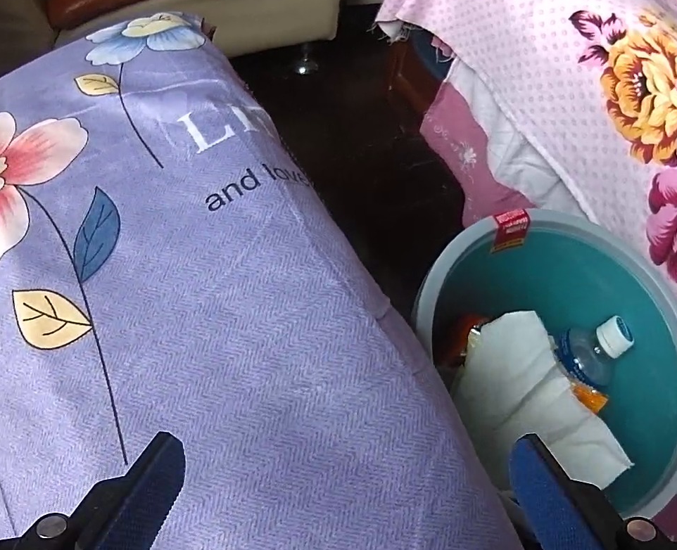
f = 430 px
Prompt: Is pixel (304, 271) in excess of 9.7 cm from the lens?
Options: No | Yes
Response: Yes

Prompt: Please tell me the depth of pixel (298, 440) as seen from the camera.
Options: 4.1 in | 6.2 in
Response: 6.2 in

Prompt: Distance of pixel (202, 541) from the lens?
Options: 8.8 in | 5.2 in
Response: 5.2 in

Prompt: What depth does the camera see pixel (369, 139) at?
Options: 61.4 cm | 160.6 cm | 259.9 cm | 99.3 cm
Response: 99.3 cm

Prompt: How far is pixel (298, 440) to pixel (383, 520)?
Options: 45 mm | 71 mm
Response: 45 mm

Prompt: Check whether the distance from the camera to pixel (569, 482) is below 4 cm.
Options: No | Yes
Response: No

